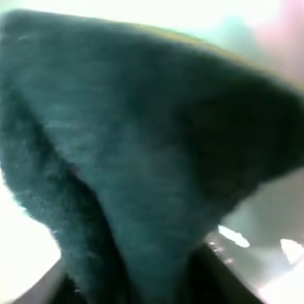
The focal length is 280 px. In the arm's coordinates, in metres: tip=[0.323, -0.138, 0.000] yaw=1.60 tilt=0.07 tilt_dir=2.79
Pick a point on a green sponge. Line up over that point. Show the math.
Green sponge: at (148, 152)
Going straight down, the gripper lands at: (137, 249)
Gap right in the picture ≈ 0.002 m
Gap up in the picture ≈ 0.040 m
Picture right, in the arm's axes = (cos(yaw), sin(yaw)) = (cos(1.60), sin(1.60)) = (-0.029, 1.000)
Picture up, in the arm's axes = (-sin(yaw), cos(yaw)) = (-1.000, -0.029)
Move = gap right * picture right + gap up * picture up = 0.002 * (-0.029, 1.000) + 0.040 * (-1.000, -0.029) = (-0.040, 0.001) m
Target = tip + move = (0.323, -0.138) + (-0.040, 0.001) = (0.283, -0.137) m
Distance to move = sqrt((-0.040)^2 + 0.001^2) = 0.040 m
Lined up before the move (within 0.02 m)? 0.040 >= 0.02, so no
